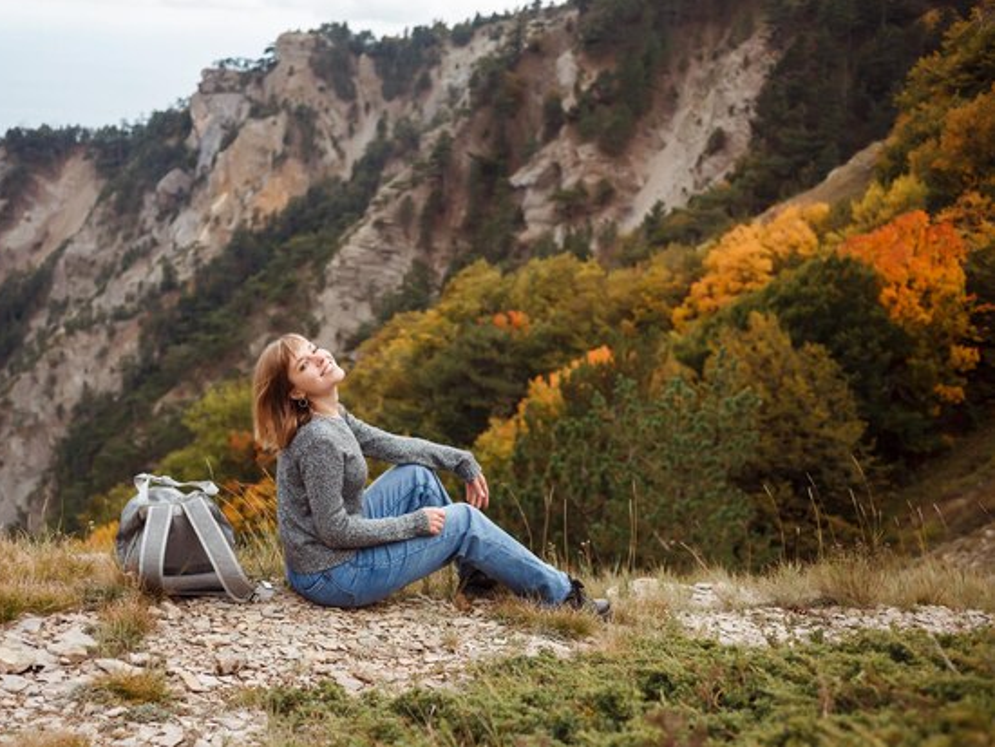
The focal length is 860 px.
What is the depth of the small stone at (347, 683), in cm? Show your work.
Edges: (332, 671), (361, 690)
Physical size: about 15.1 cm
Size in the image = sqrt((361 - 332)^2 + (690 - 671)^2) = 35 px
Depth = focal length * physical size / size in the image = 860 * 15.1 / 35 = 371.0 cm
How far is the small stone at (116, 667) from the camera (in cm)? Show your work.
Edges: (96, 665), (133, 667)
Physical size: about 16.0 cm
Size in the image = sqrt((133 - 96)^2 + (667 - 665)^2) = 37 px
Depth = focal length * physical size / size in the image = 860 * 16.0 / 37 = 371.9 cm
